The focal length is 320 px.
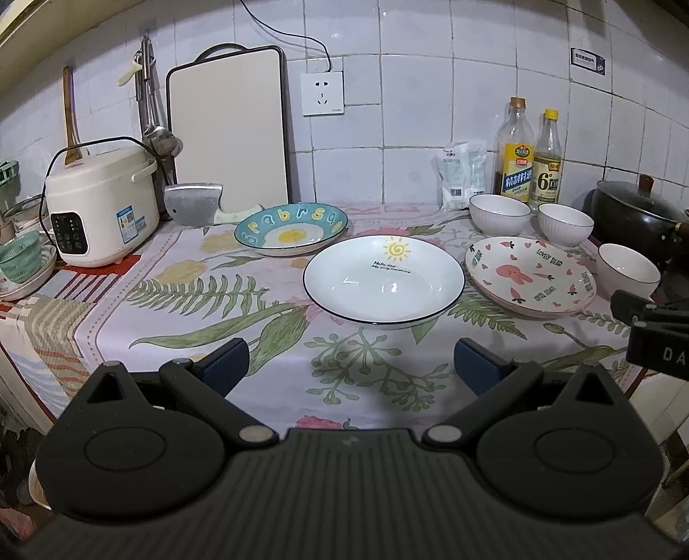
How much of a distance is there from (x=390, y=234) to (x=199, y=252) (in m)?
0.350

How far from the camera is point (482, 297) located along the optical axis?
39.6 centimetres

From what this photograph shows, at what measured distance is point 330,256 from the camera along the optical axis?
17.85 inches

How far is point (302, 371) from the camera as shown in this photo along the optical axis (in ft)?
1.046

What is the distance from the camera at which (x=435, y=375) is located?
304 mm

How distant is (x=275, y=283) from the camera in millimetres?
452

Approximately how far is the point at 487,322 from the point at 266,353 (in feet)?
0.838

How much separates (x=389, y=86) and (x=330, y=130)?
155mm

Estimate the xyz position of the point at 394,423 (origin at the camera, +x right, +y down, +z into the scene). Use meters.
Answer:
(0.045, 0.150, 0.278)

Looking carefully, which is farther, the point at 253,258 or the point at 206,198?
the point at 206,198

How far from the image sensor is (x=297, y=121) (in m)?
0.627

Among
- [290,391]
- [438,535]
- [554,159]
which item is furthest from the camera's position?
[554,159]

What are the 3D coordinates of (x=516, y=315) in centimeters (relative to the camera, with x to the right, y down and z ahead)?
(21.0, 6.2, 35.8)

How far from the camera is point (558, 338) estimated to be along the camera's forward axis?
1.038ft

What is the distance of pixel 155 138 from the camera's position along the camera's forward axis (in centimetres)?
56.4

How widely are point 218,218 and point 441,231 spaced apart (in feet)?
1.488

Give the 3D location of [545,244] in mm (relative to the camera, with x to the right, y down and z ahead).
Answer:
(318, -35, 448)

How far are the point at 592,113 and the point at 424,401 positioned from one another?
0.779 m

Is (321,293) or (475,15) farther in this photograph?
(475,15)

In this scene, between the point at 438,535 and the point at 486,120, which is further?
the point at 486,120

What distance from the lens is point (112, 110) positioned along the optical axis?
0.587 meters

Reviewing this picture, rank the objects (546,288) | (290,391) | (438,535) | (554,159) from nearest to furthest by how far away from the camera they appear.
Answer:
(438,535) → (290,391) → (546,288) → (554,159)

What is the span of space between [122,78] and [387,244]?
2.111 ft
